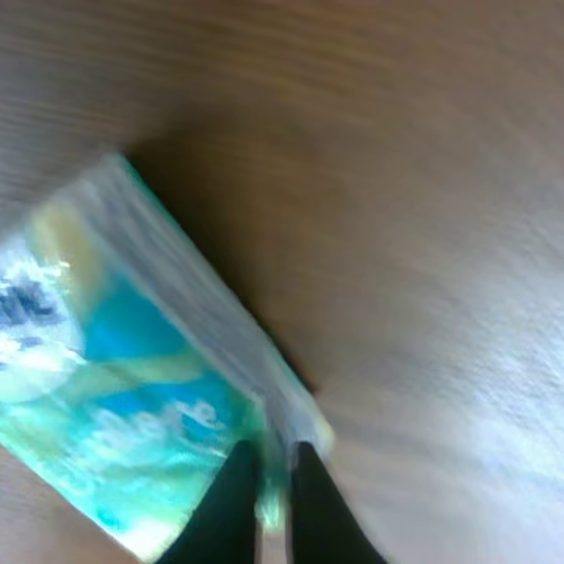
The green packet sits 1.6 in from the gripper's fingertips.
